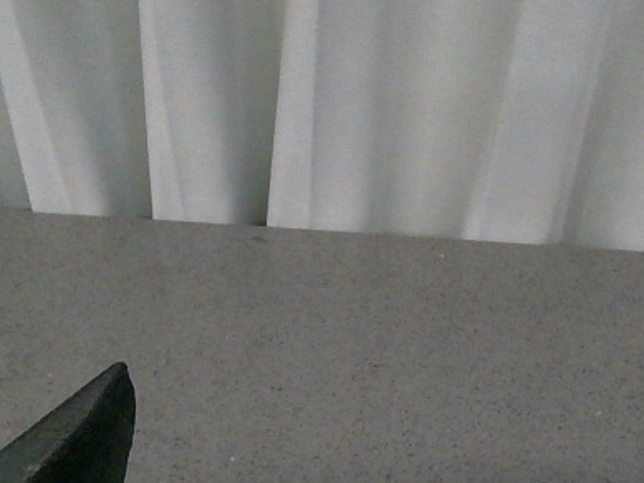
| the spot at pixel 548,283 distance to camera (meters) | 0.619 |
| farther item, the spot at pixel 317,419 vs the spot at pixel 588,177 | spot at pixel 588,177 |
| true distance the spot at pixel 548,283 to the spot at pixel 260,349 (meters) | 0.282 |
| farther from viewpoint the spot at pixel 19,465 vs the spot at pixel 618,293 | spot at pixel 618,293 |
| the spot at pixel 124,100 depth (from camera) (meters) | 0.670 |
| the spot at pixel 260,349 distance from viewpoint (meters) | 0.531 |
